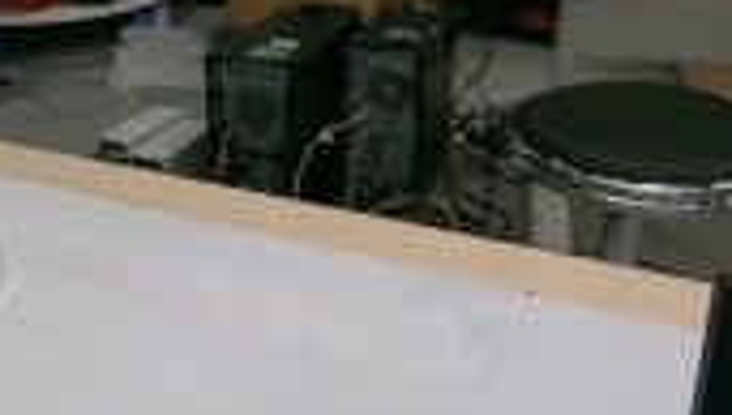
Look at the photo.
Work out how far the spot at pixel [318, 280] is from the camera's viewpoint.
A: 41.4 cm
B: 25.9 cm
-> A
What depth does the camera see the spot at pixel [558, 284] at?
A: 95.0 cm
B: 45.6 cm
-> B
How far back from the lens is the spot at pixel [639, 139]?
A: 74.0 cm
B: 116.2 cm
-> B
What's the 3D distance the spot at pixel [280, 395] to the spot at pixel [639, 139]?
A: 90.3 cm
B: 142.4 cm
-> A
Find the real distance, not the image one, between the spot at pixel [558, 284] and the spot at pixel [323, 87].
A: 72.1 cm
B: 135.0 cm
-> B
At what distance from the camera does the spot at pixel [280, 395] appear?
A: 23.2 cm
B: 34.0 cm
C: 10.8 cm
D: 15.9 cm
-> B
